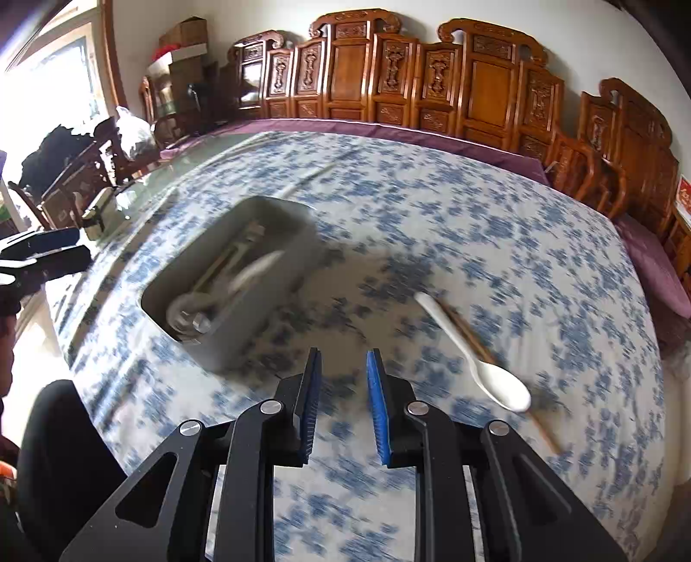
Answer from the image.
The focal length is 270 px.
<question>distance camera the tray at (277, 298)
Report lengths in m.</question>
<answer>0.271 m.</answer>
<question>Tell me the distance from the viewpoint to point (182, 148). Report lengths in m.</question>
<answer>1.129 m.</answer>
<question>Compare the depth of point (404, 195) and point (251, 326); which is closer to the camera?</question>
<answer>Point (251, 326).</answer>
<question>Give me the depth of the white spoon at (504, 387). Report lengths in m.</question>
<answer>0.191 m.</answer>
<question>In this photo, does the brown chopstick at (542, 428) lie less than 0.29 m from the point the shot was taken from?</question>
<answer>Yes.</answer>
